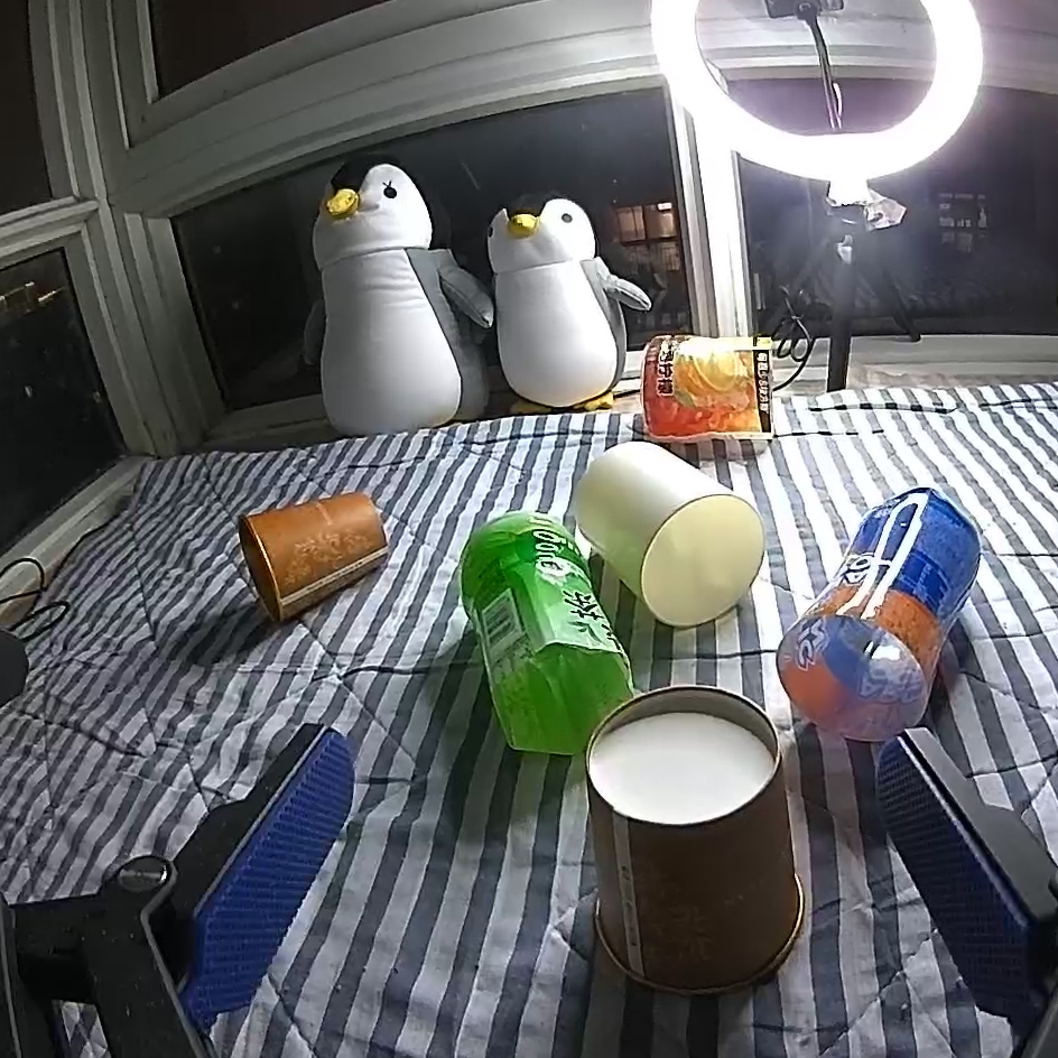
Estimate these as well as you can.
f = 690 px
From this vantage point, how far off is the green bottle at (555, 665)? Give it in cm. 27.3 centimetres
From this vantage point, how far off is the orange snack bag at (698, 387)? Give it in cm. 50.5 centimetres
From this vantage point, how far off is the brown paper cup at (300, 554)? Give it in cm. 39.8 centimetres
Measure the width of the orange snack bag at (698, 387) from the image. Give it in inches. 3.8 inches
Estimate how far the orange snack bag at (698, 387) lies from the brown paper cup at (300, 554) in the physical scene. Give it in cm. 30.4 centimetres
